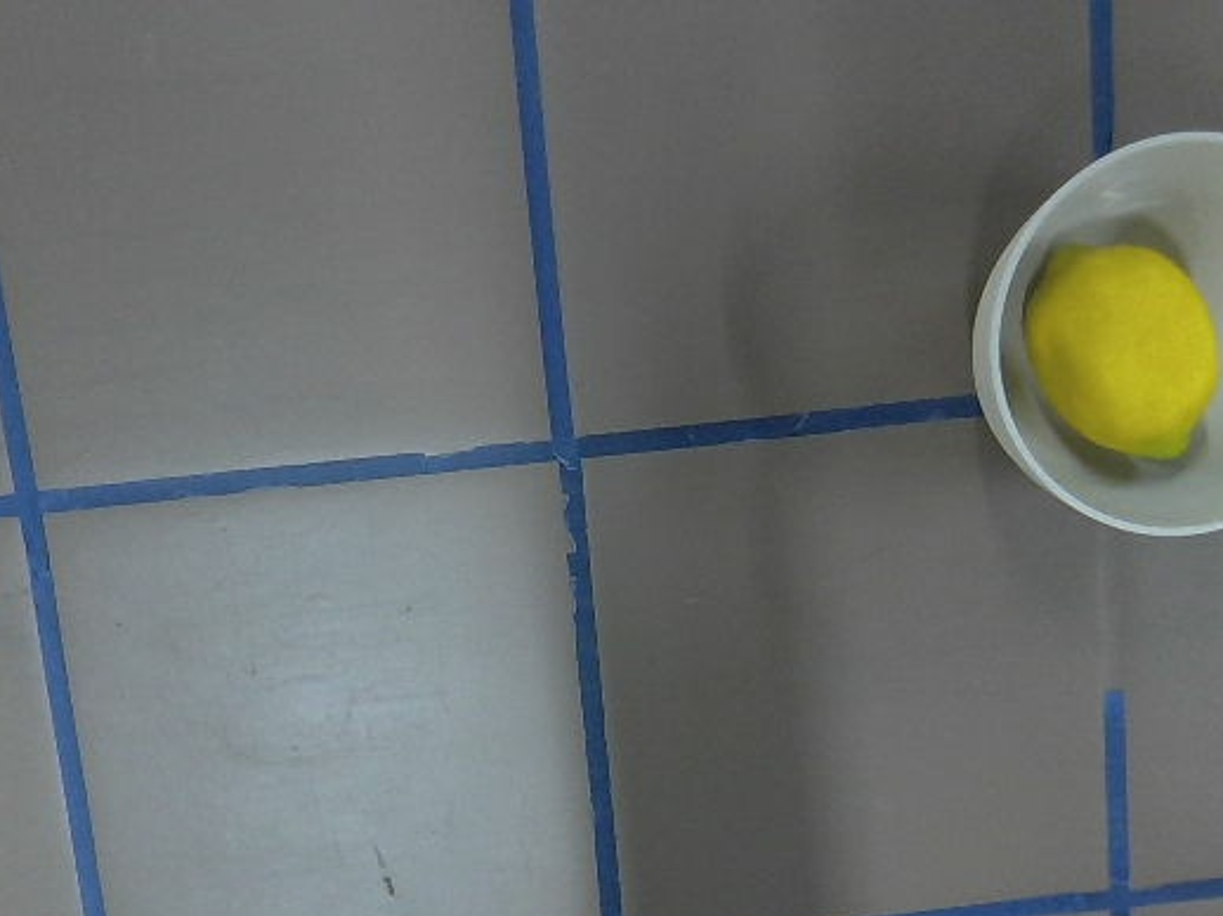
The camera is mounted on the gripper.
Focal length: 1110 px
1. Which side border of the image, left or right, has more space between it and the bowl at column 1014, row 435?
left
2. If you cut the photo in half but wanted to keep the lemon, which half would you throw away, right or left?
left
